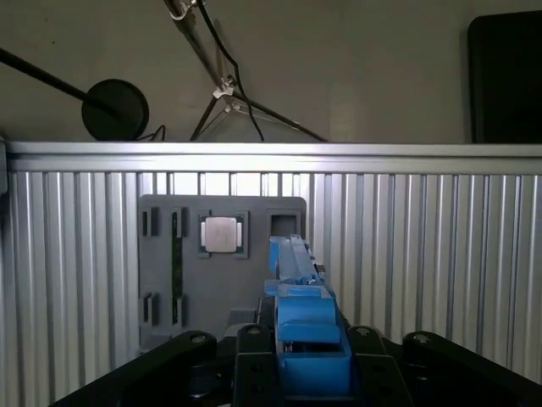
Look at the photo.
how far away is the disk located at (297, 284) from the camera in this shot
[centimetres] 14.6
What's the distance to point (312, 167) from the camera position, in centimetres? 42.1
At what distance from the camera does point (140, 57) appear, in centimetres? 124.7
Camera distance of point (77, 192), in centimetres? 42.6
